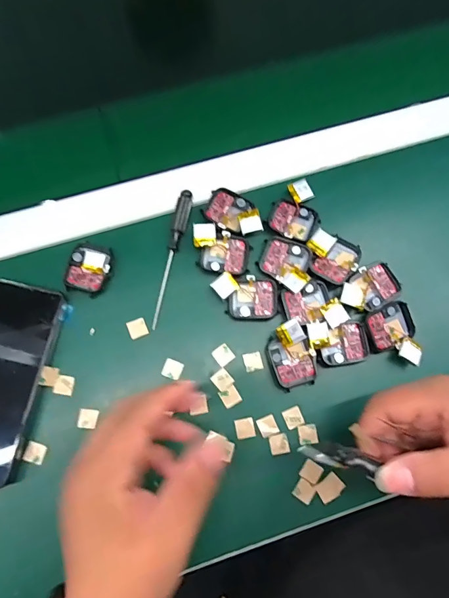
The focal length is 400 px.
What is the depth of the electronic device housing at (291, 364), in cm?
34.6
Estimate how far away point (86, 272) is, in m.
0.35
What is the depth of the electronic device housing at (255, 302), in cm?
35.5
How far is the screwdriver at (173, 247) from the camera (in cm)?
36.2
